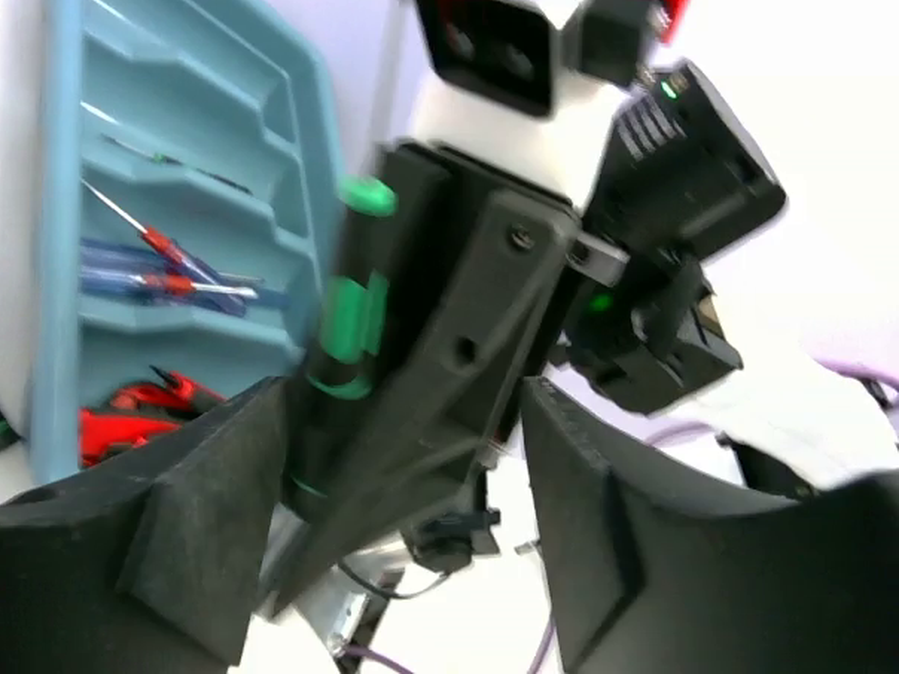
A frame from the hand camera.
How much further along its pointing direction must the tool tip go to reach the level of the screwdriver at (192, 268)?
24.6cm

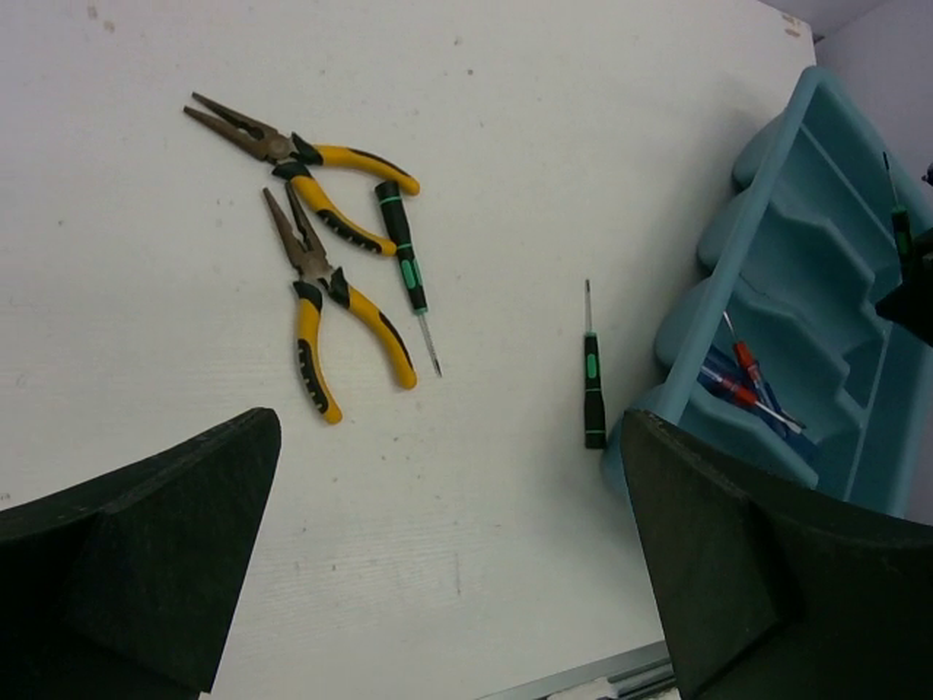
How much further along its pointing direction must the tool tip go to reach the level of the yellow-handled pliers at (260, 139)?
27.4cm

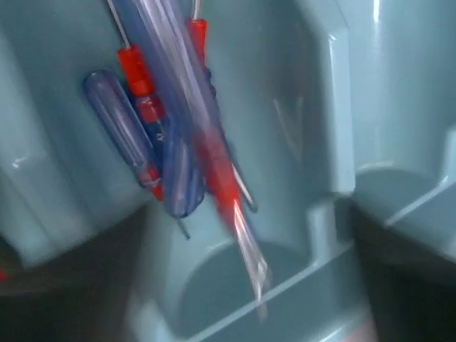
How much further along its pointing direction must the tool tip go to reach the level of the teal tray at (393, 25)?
13.3cm

